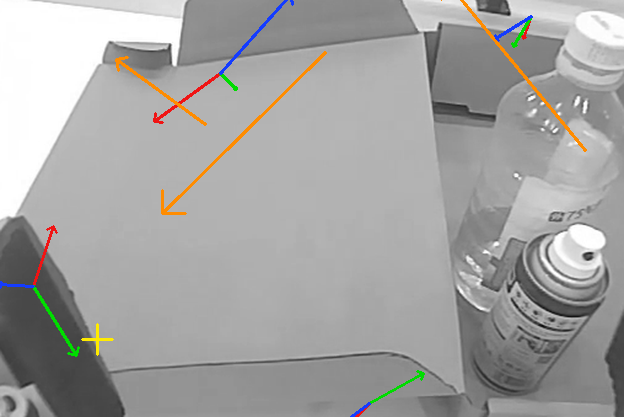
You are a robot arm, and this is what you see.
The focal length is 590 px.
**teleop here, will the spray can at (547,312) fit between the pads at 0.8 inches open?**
no

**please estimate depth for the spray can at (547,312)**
10.8 inches

